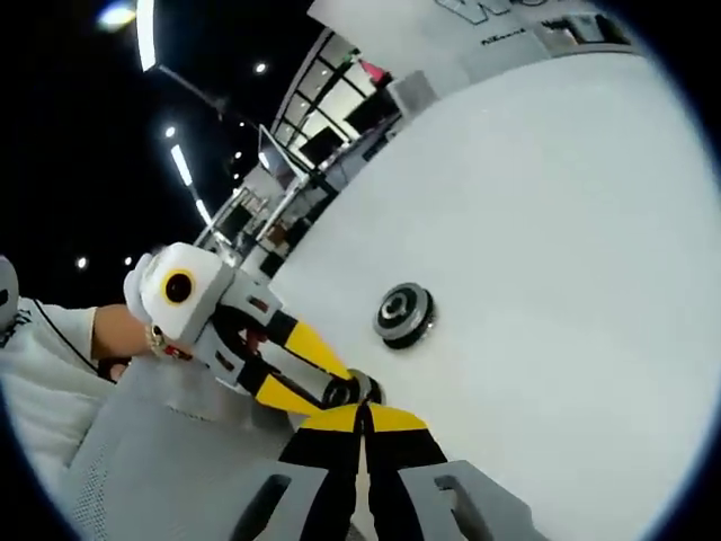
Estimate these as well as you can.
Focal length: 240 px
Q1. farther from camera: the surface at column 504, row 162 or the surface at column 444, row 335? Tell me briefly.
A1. The surface at column 504, row 162, by depth.

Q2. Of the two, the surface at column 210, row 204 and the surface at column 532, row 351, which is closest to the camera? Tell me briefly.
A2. The surface at column 532, row 351 sits closer.

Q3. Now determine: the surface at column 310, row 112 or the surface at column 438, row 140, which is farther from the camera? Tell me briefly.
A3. It would be the surface at column 310, row 112.

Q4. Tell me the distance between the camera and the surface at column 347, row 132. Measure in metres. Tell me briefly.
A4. Maybe 3.384 metres.

